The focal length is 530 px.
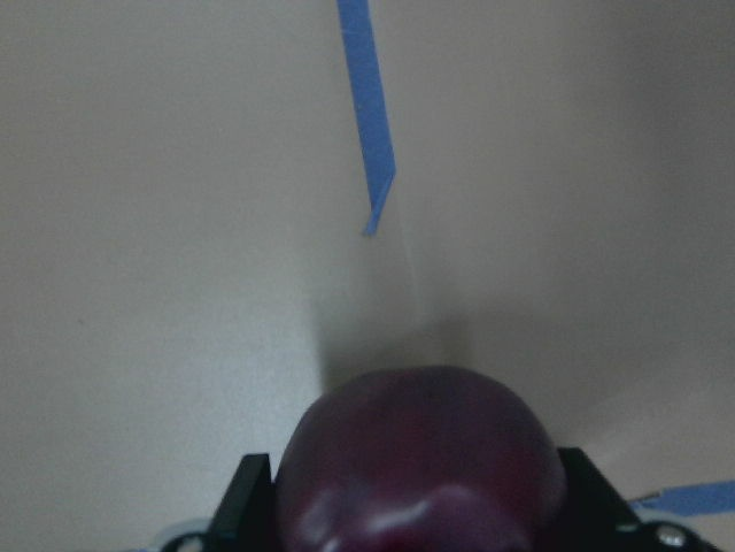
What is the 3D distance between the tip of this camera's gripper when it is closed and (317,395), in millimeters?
39

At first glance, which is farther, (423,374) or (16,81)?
(16,81)

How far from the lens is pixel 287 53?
0.172 metres

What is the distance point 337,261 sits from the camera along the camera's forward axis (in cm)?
17.4

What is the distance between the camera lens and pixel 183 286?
18.2 cm

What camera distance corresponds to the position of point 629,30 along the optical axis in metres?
0.158

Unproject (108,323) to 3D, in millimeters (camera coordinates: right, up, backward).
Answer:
(-91, -16, -186)

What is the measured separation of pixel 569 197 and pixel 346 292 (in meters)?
0.076

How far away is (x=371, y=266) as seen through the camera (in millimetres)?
173

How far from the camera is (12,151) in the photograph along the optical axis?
18.8 cm

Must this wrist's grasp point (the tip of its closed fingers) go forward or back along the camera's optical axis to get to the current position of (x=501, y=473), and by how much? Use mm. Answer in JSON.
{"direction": "back", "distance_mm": 44}

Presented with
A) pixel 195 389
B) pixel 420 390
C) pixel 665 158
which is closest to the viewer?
pixel 420 390

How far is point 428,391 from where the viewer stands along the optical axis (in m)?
0.132

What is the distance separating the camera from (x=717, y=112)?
6.16 inches

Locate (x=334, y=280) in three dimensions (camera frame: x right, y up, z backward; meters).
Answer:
(-0.011, -0.001, -0.175)

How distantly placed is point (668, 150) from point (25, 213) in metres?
0.214

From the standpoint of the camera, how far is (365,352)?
175 millimetres

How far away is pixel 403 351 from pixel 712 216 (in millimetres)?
101

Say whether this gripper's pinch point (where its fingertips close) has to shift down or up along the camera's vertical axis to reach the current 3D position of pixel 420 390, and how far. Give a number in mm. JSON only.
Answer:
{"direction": "up", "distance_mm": 30}

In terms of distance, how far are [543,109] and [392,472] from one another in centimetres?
11.5

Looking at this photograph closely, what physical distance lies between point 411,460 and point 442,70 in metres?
0.116

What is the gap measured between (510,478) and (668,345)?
0.260ft

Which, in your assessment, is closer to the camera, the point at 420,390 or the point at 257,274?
the point at 420,390

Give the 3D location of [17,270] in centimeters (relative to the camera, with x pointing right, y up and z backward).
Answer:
(-12.6, 0.3, -19.0)

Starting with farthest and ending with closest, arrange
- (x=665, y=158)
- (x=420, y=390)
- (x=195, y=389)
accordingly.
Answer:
(x=195, y=389)
(x=665, y=158)
(x=420, y=390)

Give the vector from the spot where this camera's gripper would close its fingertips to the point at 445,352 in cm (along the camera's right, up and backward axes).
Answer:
(1.2, 3.4, -1.1)

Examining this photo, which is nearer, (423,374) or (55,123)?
(423,374)
